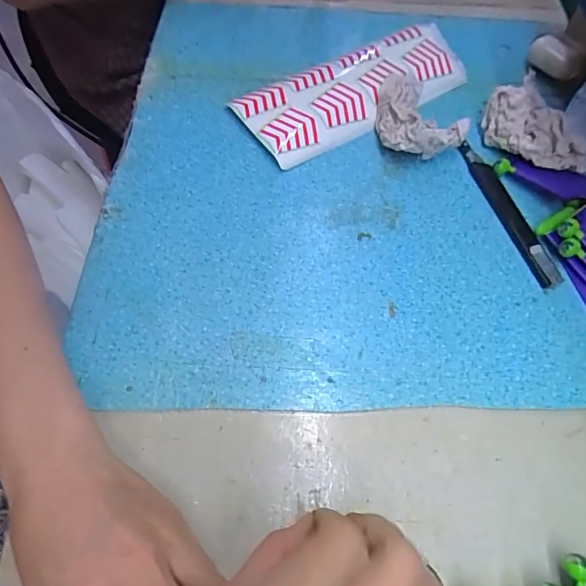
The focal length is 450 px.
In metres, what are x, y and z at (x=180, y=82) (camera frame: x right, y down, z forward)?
(-0.106, -0.198, 0.422)

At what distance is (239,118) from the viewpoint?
0.393 metres

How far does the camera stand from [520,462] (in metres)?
0.278

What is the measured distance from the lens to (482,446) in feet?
0.923

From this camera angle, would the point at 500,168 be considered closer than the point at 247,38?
Yes

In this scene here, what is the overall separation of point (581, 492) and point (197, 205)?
1.073 feet

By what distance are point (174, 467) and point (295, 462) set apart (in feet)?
0.241

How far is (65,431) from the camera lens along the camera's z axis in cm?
24.1

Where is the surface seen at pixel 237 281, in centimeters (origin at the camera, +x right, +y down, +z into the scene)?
(-4.1, -0.8, 33.0)

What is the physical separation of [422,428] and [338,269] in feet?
0.415

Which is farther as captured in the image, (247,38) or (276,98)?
(247,38)

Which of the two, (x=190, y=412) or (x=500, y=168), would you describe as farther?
(x=500, y=168)

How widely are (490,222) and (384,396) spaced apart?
0.173m

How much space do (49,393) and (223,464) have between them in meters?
0.108

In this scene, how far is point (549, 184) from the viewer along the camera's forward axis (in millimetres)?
364

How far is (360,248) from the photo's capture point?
345 mm

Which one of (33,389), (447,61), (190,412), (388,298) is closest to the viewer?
(33,389)

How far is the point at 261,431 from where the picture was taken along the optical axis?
0.928 ft

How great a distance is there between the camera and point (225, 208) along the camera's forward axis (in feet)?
1.173

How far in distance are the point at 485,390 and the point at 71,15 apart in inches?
23.97

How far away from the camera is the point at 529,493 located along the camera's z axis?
27.0 centimetres

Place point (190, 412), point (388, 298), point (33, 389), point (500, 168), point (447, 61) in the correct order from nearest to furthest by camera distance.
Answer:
point (33, 389)
point (190, 412)
point (388, 298)
point (500, 168)
point (447, 61)

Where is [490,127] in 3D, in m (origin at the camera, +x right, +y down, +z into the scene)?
(0.169, -0.142, 0.384)
